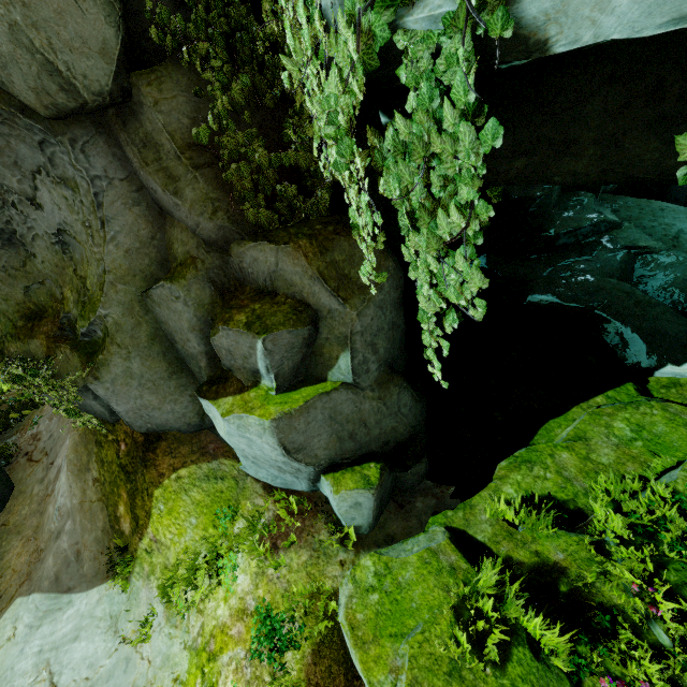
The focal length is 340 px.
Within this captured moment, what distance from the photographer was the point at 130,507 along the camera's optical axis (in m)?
7.18

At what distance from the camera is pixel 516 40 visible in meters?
1.89

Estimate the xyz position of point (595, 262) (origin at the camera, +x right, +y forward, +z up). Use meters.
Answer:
(8.22, 11.21, 2.65)

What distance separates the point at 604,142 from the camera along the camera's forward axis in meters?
2.76

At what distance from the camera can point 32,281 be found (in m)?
6.82

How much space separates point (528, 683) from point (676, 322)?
29.2 ft

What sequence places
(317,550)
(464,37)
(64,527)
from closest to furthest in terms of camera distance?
(464,37) < (317,550) < (64,527)

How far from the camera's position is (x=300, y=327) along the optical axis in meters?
5.07

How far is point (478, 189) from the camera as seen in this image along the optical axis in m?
2.32

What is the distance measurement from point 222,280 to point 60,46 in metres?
3.32

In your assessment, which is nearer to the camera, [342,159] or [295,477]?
[342,159]

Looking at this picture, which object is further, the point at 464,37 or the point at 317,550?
the point at 317,550

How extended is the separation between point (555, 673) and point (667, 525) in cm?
257

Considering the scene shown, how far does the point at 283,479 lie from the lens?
6.44m

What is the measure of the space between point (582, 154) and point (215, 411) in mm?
5861

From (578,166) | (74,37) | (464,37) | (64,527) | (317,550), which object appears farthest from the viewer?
(64,527)

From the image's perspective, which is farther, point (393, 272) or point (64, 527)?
point (64, 527)

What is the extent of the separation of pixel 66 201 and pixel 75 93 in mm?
1957

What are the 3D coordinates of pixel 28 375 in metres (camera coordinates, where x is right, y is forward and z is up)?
(-5.46, 5.96, -0.55)

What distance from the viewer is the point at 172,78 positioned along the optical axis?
488 centimetres

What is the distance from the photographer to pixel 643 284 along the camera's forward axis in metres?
10.3

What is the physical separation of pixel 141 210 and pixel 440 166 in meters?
5.43

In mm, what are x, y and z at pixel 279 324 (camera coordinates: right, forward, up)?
(-926, 4980, 272)
